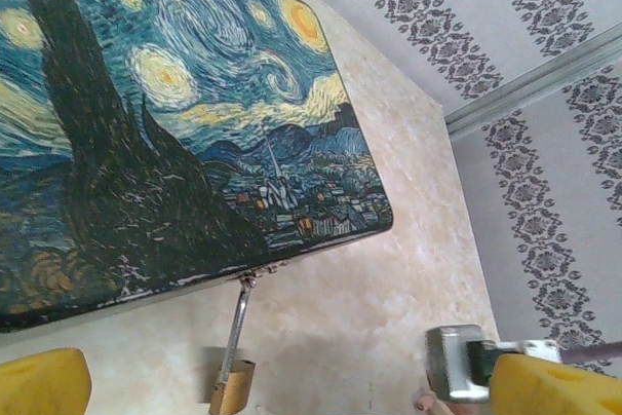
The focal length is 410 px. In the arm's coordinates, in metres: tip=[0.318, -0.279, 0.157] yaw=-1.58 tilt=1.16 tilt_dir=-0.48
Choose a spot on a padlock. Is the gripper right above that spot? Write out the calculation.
Padlock: pixel (232, 385)
Spot straight below the gripper: (160, 392)
Offset right in the picture: about 0.076 m
Offset up in the picture: about 0.014 m
Picture right, in the arm's axes = (cos(yaw), sin(yaw)) = (cos(-1.58), sin(-1.58)) = (-0.009, -1.000)
Picture up, in the arm's axes = (-sin(yaw), cos(yaw)) = (1.000, -0.009)
Move = offset right * picture right + offset up * picture up = 0.076 * (-0.009, -1.000) + 0.014 * (1.000, -0.009) = (0.013, -0.076) m
Target = tip + move = (0.318, -0.279) + (0.013, -0.076) = (0.331, -0.355) m
Length of the move = sqrt(0.013^2 + (-0.076)^2) = 0.077 m
Lined up (within 0.02 m)? 0.077 >= 0.02, so no
